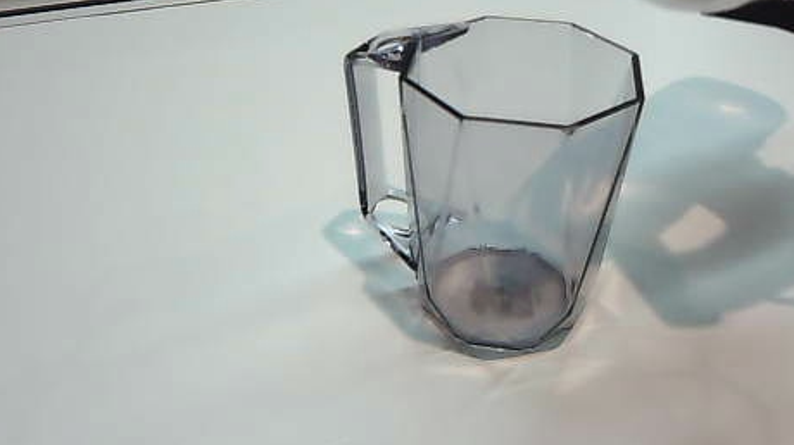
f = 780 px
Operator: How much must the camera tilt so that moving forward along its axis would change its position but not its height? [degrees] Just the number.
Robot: 39
